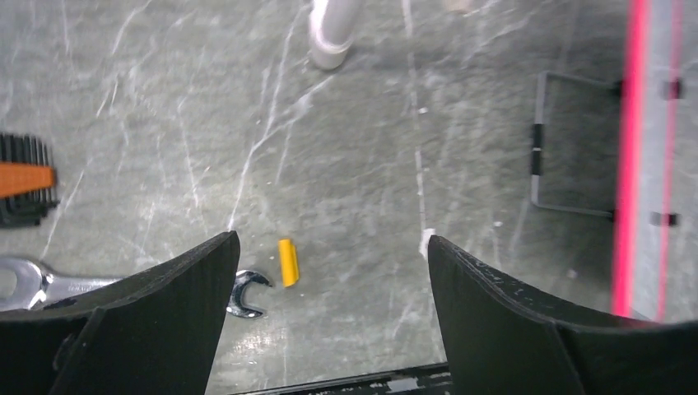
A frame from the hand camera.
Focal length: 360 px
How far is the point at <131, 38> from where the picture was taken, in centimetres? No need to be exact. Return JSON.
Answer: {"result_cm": 31}
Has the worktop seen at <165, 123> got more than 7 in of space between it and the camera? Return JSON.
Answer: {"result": true}
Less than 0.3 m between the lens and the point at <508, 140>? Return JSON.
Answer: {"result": false}
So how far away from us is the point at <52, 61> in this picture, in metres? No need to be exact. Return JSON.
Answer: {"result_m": 0.30}
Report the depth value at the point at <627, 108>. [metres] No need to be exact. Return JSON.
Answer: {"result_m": 0.20}
